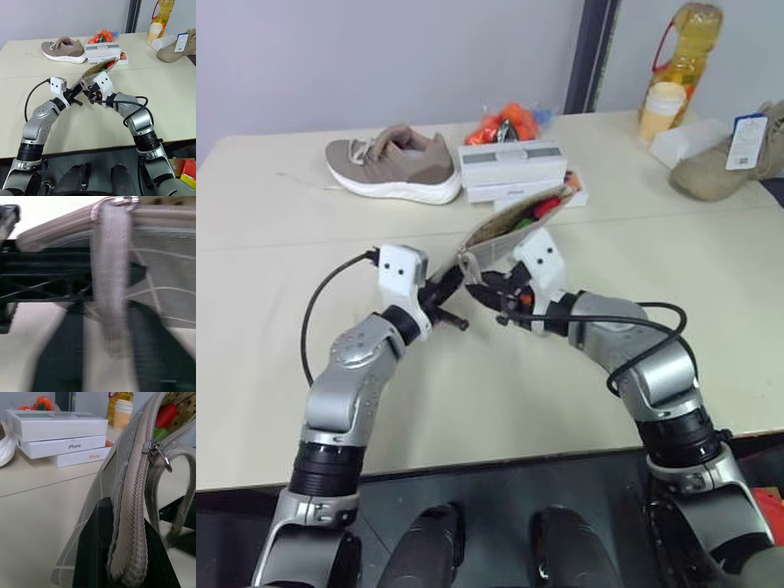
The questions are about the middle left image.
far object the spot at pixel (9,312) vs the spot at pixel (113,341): The spot at pixel (9,312).
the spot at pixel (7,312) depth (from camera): 4.5 in.
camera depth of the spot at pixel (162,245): 4.1 in.
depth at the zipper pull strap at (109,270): 3.4 in.
